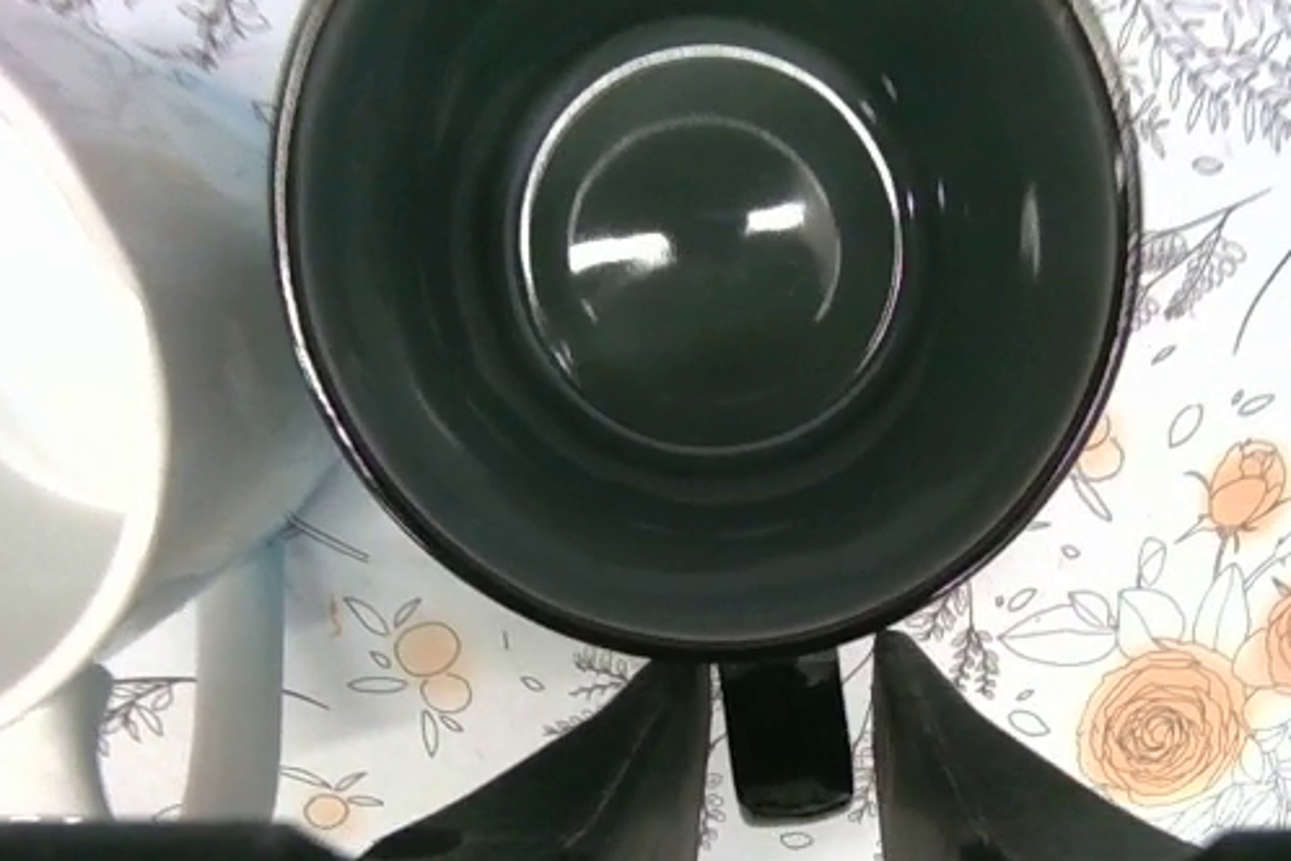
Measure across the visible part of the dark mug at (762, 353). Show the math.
Actual size ~ 8.5 cm
Edge pixels: (302, 353), (1118, 353)
Apparent size = 1118 - 302 = 816 px
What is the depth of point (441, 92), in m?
0.113
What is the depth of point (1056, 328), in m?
0.114
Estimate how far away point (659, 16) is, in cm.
12.1
